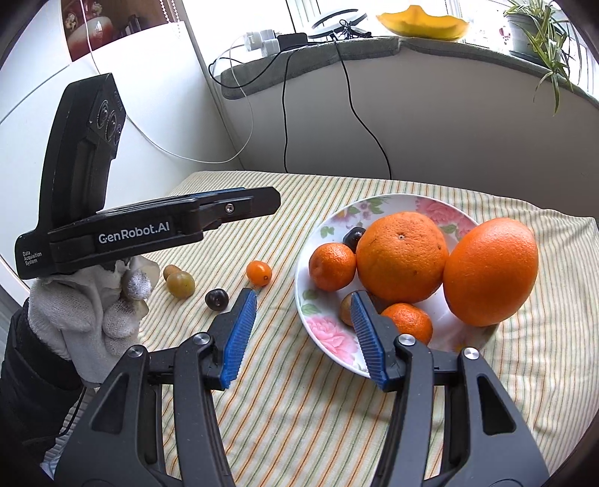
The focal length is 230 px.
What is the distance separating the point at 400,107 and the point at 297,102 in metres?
0.210

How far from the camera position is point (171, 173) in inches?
17.96

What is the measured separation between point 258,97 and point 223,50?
23.2 centimetres

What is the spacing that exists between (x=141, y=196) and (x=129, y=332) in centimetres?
39.2

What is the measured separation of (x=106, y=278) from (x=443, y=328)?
234mm

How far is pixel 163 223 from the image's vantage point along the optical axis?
0.084 metres

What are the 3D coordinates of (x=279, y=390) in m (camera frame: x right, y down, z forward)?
(-0.016, 0.119, 0.148)

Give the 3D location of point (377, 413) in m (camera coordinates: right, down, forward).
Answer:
(0.053, 0.122, 0.118)

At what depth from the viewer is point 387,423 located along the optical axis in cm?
11.1

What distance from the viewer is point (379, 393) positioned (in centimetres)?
12.7

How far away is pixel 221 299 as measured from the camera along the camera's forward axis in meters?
0.210

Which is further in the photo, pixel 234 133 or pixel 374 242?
pixel 234 133

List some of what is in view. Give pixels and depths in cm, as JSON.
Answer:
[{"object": "big orange", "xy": [490, 273], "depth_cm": 9.3}, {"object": "plate", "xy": [330, 337], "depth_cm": 14.8}]

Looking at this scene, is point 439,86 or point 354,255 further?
point 439,86

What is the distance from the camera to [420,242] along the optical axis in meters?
0.140

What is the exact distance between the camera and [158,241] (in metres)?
0.084

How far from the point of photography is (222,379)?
59mm
